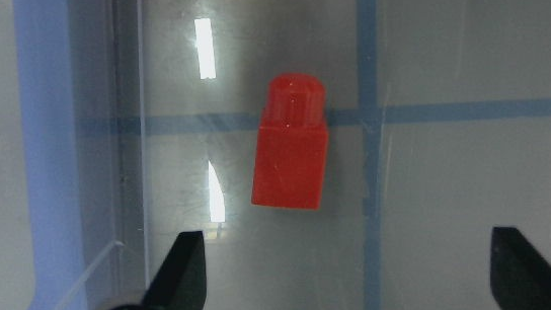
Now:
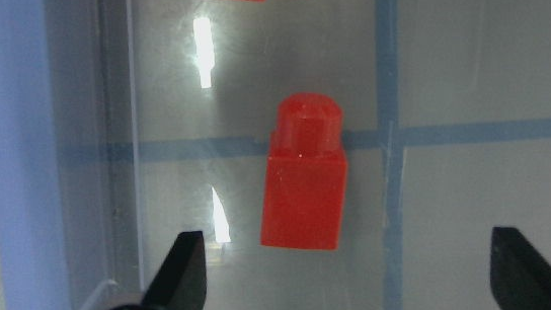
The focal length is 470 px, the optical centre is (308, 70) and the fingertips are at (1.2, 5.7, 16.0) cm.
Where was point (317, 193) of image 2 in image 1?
[302, 159]
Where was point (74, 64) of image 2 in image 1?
[90, 46]
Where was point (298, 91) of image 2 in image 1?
[287, 71]
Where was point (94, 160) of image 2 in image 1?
[106, 132]
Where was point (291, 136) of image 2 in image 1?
[279, 109]
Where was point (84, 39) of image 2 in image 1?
[99, 24]
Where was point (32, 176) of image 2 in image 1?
[54, 143]
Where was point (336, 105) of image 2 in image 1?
[320, 83]
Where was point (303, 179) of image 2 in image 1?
[289, 146]
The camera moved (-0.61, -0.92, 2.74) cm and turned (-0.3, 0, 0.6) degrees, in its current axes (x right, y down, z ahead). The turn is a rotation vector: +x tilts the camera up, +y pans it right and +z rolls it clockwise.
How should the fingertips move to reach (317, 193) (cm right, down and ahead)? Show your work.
In image 1: (302, 159)
Lens distortion: small
With the camera's turn undone = (302, 159) rotated by (0.3, 0, -0.6) degrees = (303, 157)
Shift in y = 157 − 193 = -36 px
Pixels from centre = 157 − 70 = 87 px
Depth = (focal length × move down − pixels from centre × move ahead) ÷ shift = (470 × (-0.92) − 87 × 2.74) ÷ (-36) = (-432.4 − 238.38) ÷ (-36) = -670.78 ÷ (-36) = 18.6 cm
Right of the camera = (x − centre x) × depth ÷ focal length = (317 − 308) × 18.6 ÷ 470 = 0.4 cm
Down from the camera = (y − centre y) × depth ÷ focal length = (193 − 70) × 18.6 ÷ 470 = 4.9 cm
From the fingertips = (right, down, depth) − fingertips = (0.4, 4.9, 18.6) − (1.2, 5.7, 16.0) = (-0.8, -0.8, 2.6) cm
Is that point where the fingertips would close? no
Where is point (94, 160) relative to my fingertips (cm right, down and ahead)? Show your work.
In image 1: (106, 132)
Lens distortion: small
With the camera's turn undone = (106, 132) rotated by (0.3, 0, -0.6) degrees = (107, 132)
Shift in y = 132 − 160 = -28 px
Pixels from centre = 132 − 70 = 62 px
Depth = (focal length × move down − pixels from centre × move ahead) ÷ shift = (470 × (-0.92) − 62 × 2.74) ÷ (-28) = (-432.4 − 169.88) ÷ (-28) = -602.28 ÷ (-28) = 21.5 cm
Right of the camera = (x − centre x) × depth ÷ focal length = (94 − 308) × 21.5 ÷ 470 = -9.8 cm
Down from the camera = (y − centre y) × depth ÷ focal length = (160 − 70) × 21.5 ÷ 470 = 4.1 cm
From the fingertips = (right, down, depth) − fingertips = (-9.8, 4.1, 21.5) − (1.2, 5.7, 16.0) = (-11.0, -1.6, 5.5) cm
Is that point where the fingertips would close? no
